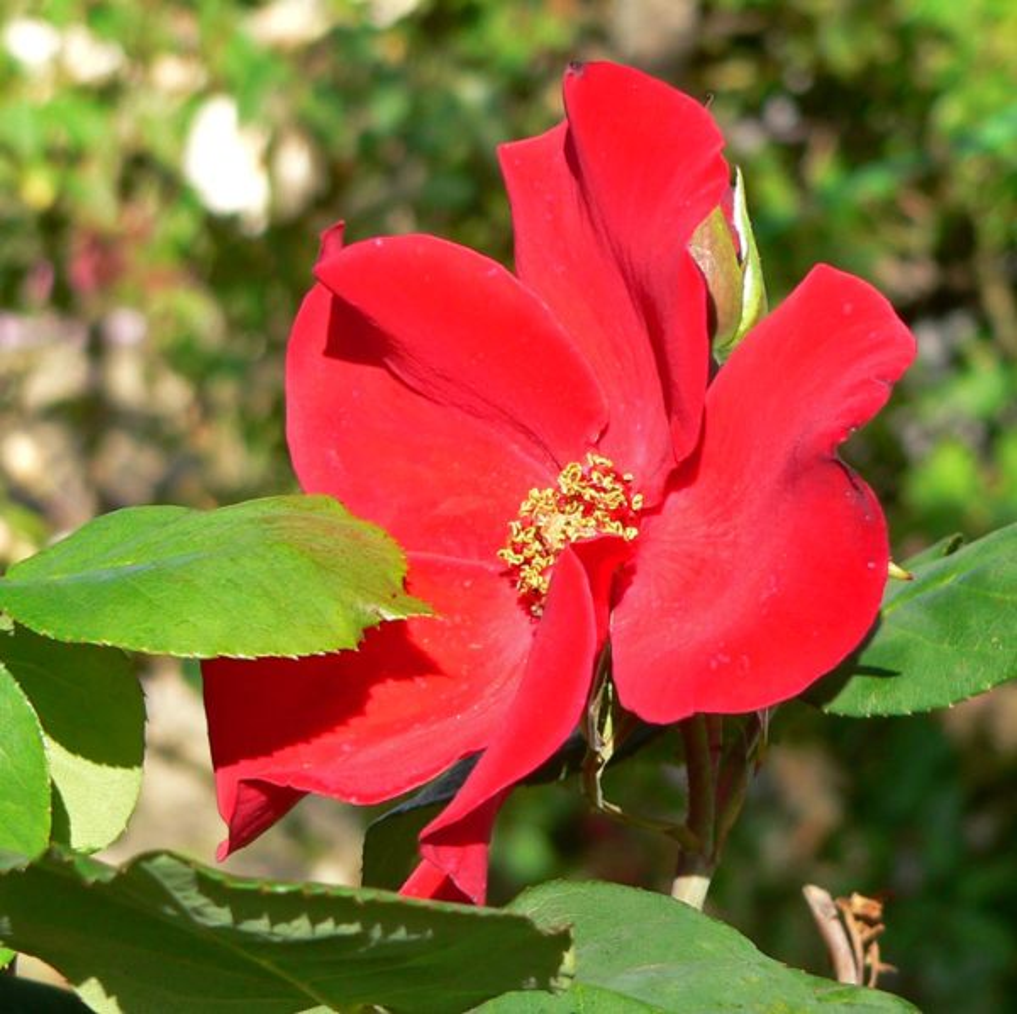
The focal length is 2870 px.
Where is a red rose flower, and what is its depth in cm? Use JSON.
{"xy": [565, 485], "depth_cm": 34.0}
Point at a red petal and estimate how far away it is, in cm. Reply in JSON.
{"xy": [768, 518], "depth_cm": 31.1}
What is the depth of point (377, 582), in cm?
30.5
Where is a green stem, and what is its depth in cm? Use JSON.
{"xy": [697, 814], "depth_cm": 32.2}
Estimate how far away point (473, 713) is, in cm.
32.1
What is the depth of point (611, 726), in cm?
31.1
